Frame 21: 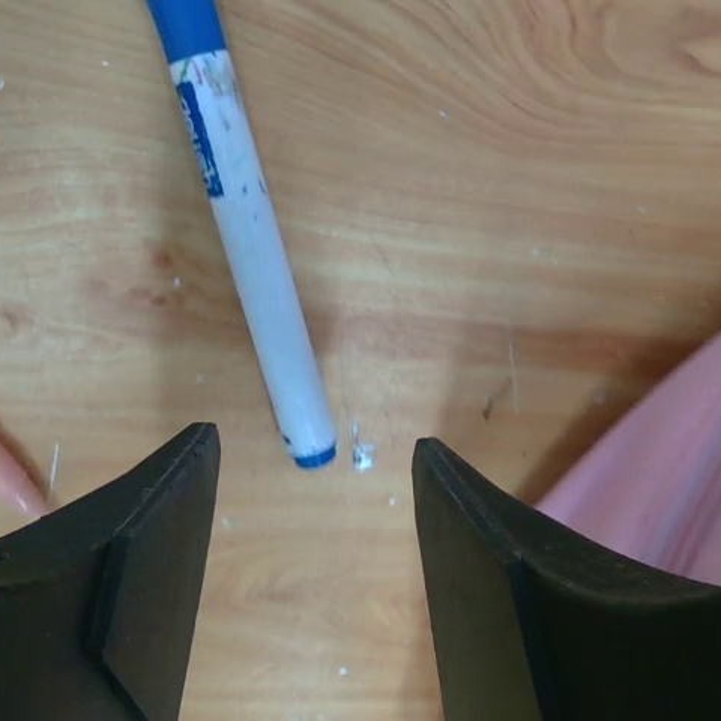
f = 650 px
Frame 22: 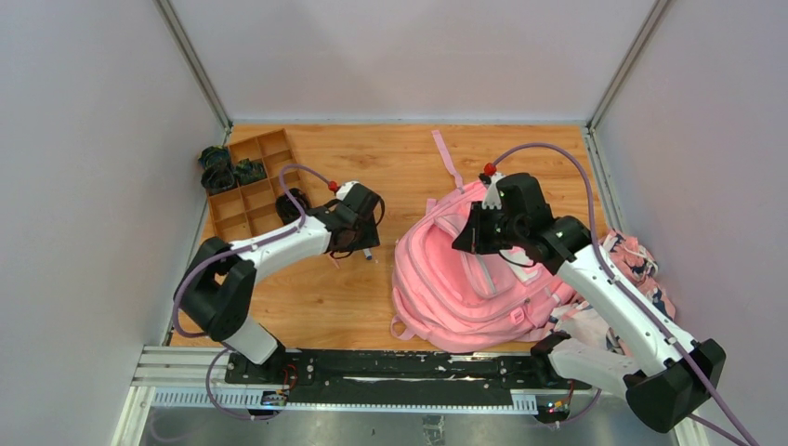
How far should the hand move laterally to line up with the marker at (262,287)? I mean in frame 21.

Approximately 1.4 cm left.

